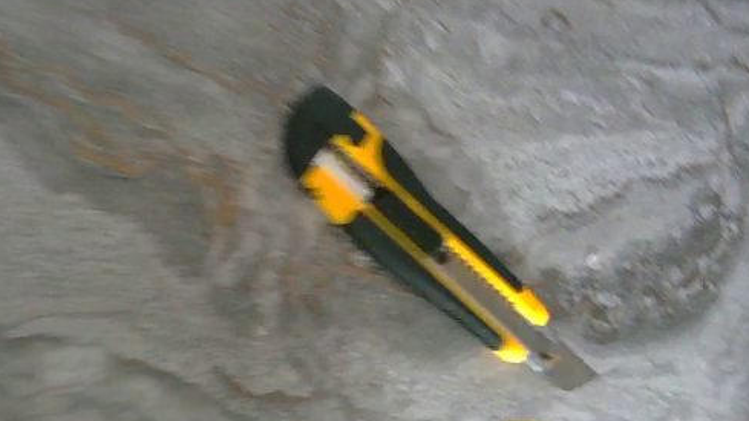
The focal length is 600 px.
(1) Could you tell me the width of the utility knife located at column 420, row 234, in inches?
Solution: 1.3 inches
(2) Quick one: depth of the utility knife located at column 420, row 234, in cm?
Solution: 24.3 centimetres from the camera.
